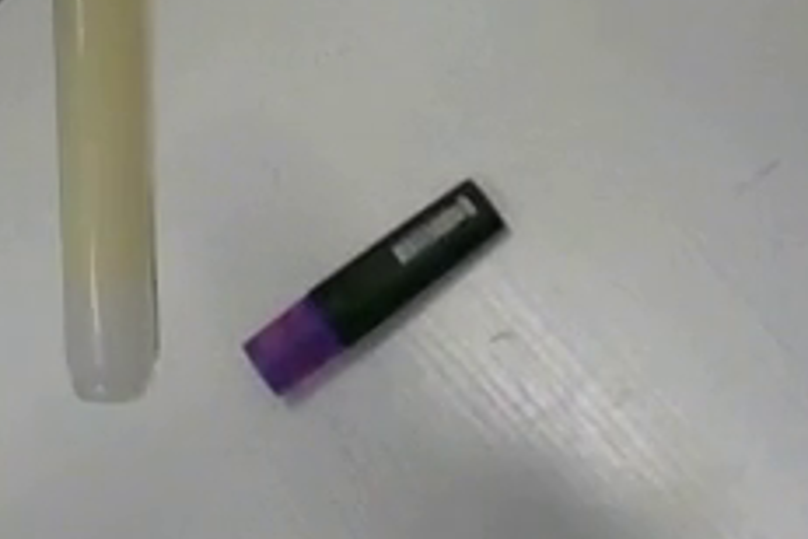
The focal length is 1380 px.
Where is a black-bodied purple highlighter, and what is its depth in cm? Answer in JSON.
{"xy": [417, 257], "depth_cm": 49.9}
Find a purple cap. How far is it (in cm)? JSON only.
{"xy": [299, 341], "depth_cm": 50.9}
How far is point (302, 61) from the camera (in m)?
0.556
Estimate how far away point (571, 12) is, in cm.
51.1
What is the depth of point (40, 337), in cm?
57.9
